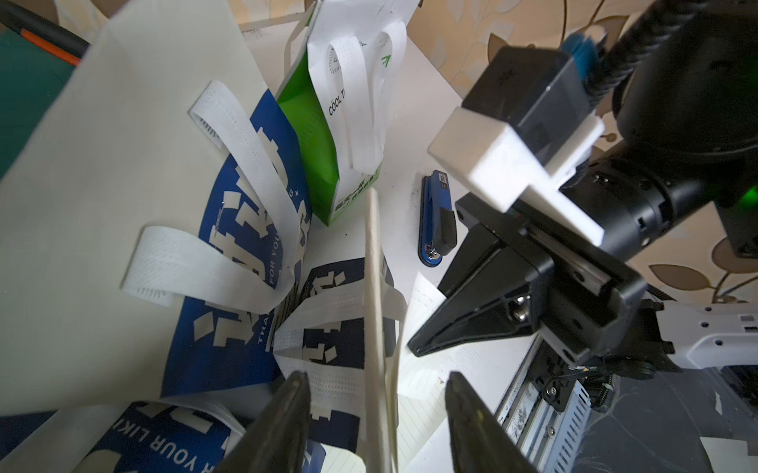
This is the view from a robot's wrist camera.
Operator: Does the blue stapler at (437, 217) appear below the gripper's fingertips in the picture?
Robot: No.
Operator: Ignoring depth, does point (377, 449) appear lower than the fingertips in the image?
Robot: Yes.
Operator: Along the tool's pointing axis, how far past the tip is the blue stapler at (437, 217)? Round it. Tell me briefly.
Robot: Still 31 centimetres.
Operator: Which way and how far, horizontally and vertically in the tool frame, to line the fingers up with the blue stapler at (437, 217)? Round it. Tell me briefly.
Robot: You'd move 9 centimetres to the right and 7 centimetres down.
